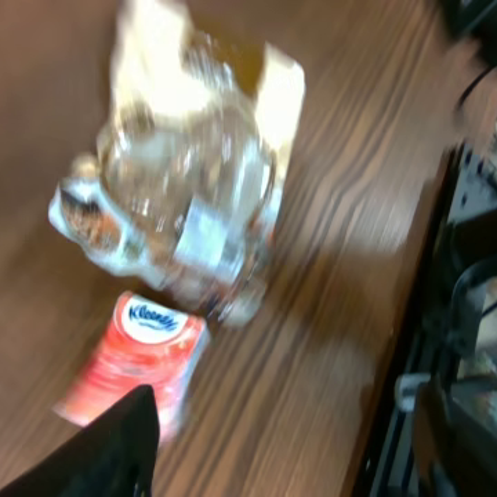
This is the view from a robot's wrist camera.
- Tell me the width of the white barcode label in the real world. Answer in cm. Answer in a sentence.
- I'd estimate 4.2 centimeters.
